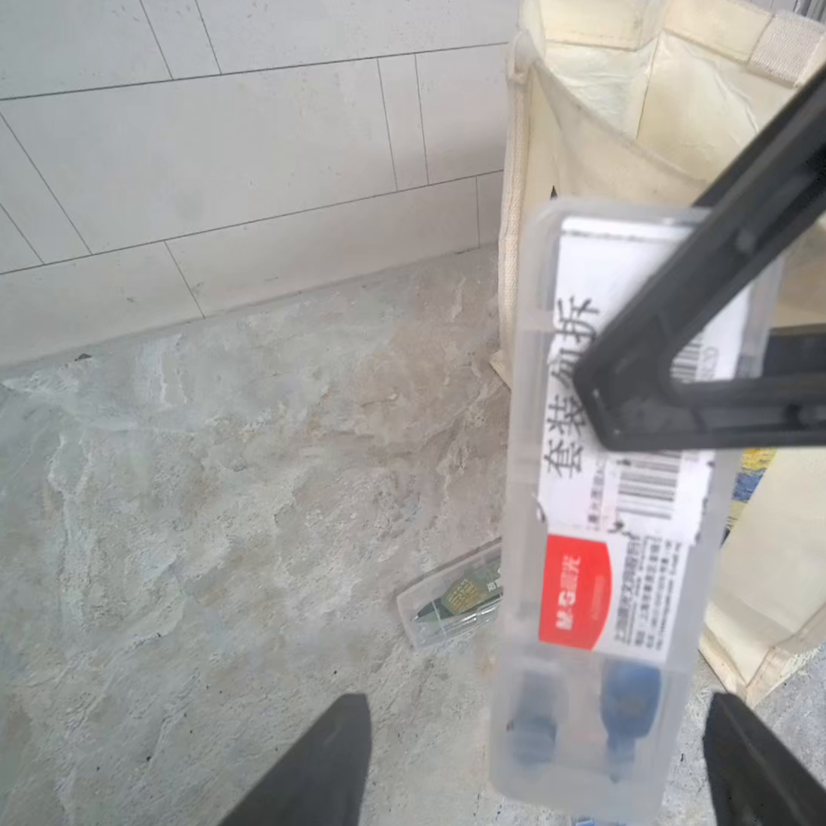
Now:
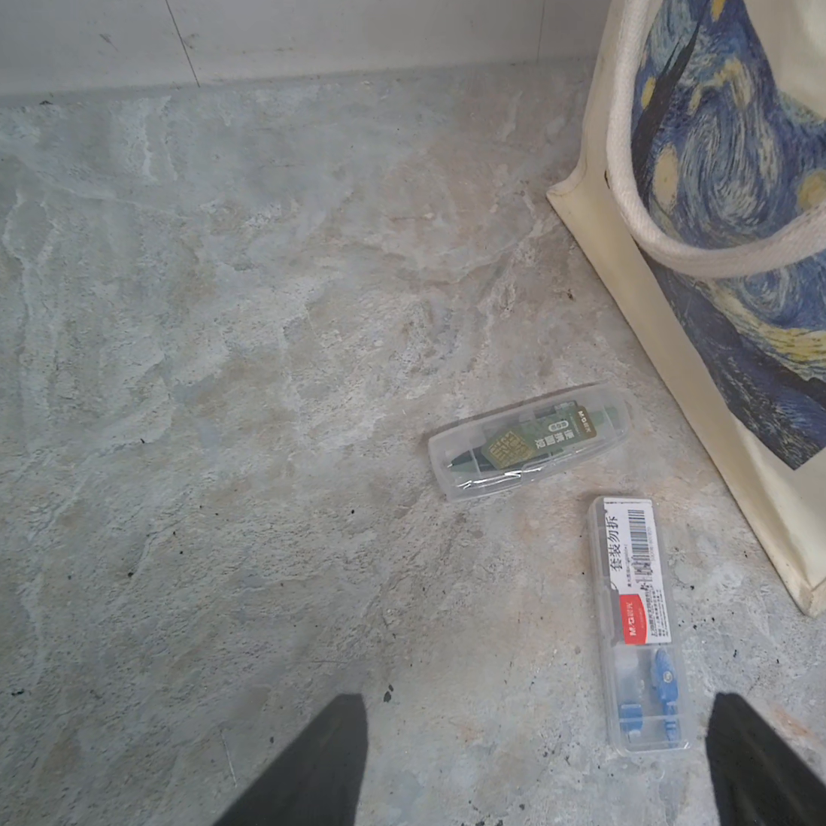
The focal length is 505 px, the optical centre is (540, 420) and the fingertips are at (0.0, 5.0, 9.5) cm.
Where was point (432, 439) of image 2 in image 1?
[400, 595]
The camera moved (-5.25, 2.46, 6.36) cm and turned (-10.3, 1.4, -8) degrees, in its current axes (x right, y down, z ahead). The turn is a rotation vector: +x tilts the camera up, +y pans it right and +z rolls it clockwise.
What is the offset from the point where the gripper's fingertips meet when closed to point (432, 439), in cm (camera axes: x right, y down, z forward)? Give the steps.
Same point in image 1: (400, 595)
Lens distortion: small
With the camera's turn undone = (400, 595) rotated by (10.3, -1.4, 8) degrees = (377, 479)
Shift in x = 377 - 432 = -55 px
Pixels from centre = 377 - 540 = -163 px
Depth = (focal length * move right - pixels from centre * move ahead) / shift = (505 * (-5.25) - (-163) * 6.36) / (-55) = (-2651.25 - (-1036.68)) / (-55) = -1614.57 / (-55) = 29.4 cm
Right of the camera = (x - centre x) * depth / focal length = (432 - 540) * 29.4 / 505 = -6.3 cm
Down from the camera = (y - centre y) * depth / focal length = (439 - 420) * 29.4 / 505 = 1.1 cm
Offset = (right, down, depth) - fingertips = (-6.3, 1.1, 29.4) - (0.0, 5.0, 9.5) = (-6.3, -3.9, 19.9) cm
Between the fingers? no
